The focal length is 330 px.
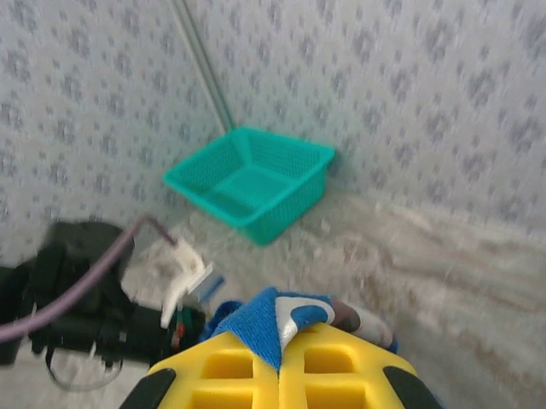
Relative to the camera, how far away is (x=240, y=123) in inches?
35.26

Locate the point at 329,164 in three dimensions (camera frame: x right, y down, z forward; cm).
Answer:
(12.4, -9.2, 74.6)

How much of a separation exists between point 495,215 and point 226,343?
1.983 ft

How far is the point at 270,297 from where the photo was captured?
8.3 centimetres

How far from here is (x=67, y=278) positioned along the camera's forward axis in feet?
0.858

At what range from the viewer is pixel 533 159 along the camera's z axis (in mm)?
456

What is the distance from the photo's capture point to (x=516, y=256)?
490mm

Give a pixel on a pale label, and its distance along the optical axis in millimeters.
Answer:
(285,313), 78 millimeters

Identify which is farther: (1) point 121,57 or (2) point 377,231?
(1) point 121,57

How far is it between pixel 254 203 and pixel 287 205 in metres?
0.162

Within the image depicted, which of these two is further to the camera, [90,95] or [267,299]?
[90,95]

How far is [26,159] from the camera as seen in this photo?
2.025 feet

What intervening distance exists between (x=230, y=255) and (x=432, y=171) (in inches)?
16.09

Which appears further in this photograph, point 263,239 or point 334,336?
point 263,239

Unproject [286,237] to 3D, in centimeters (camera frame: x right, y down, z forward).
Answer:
(2.4, 6.5, 66.6)

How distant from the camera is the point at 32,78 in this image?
593 mm

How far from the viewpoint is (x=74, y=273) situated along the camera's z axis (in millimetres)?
261

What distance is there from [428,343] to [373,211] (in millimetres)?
280
